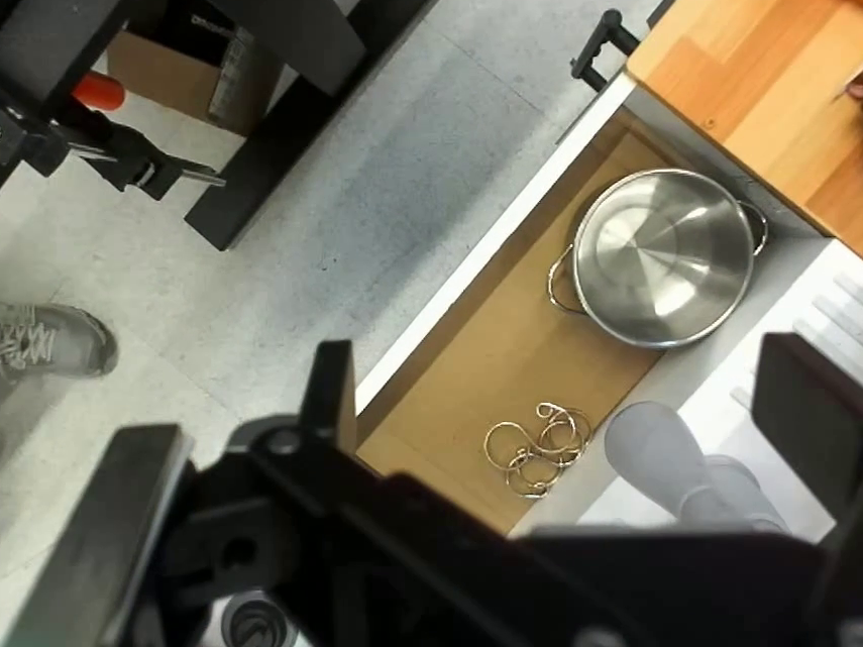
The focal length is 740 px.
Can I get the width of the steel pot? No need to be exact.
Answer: 5 inches.
